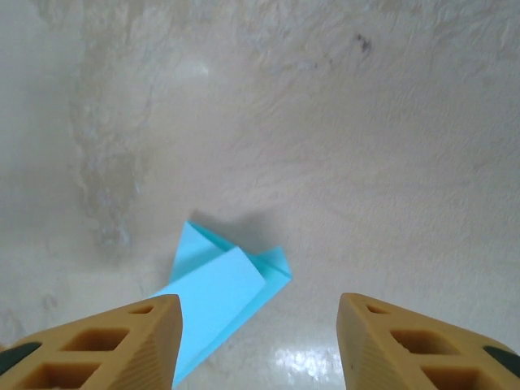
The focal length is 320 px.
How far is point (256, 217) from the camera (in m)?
0.19
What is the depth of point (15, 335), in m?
0.37
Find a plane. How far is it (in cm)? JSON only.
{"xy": [215, 301], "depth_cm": 18.0}
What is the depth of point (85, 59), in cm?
27.1
